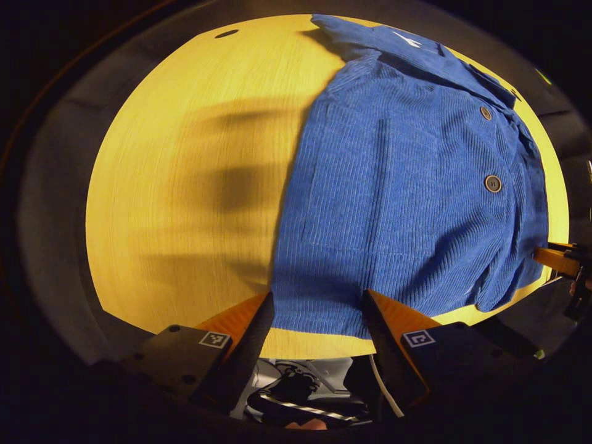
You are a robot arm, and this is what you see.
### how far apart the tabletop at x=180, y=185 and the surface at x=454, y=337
Just about 24.7 cm.

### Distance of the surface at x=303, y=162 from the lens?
The depth is 16.0 cm.

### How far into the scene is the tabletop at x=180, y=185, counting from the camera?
17.2 cm.

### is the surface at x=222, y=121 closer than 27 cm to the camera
Yes

